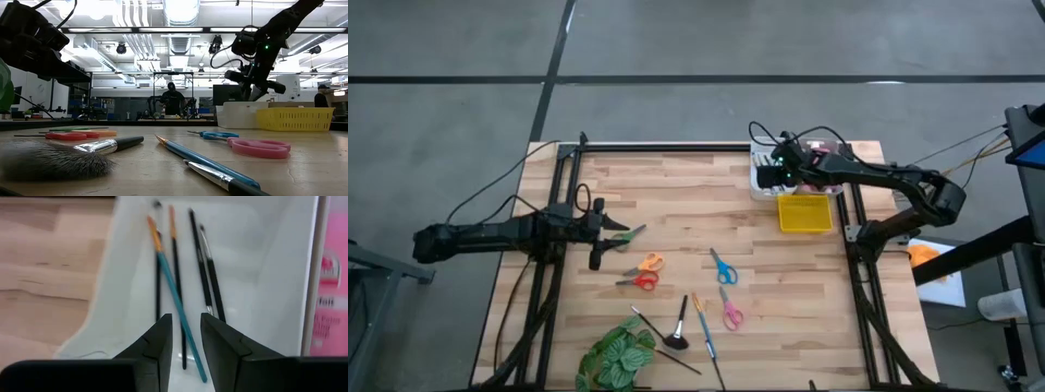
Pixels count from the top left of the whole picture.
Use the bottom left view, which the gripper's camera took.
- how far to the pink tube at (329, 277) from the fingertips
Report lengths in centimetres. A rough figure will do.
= 10
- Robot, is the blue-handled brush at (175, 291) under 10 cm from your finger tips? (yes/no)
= yes
